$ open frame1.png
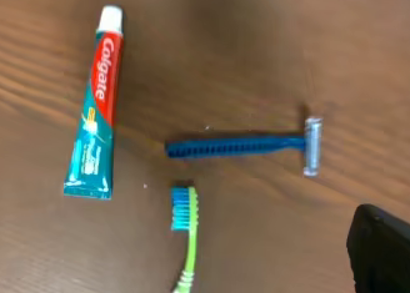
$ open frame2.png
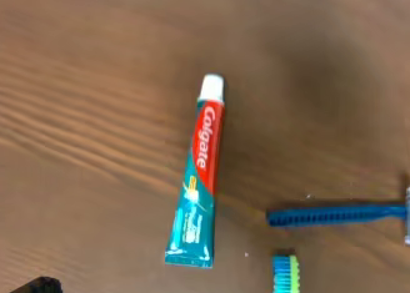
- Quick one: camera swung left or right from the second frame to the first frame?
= right
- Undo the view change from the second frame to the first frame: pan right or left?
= left
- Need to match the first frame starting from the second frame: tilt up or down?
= down
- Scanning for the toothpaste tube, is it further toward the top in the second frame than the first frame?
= no
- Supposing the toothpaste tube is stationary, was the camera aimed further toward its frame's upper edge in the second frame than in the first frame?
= yes
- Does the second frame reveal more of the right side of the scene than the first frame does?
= no
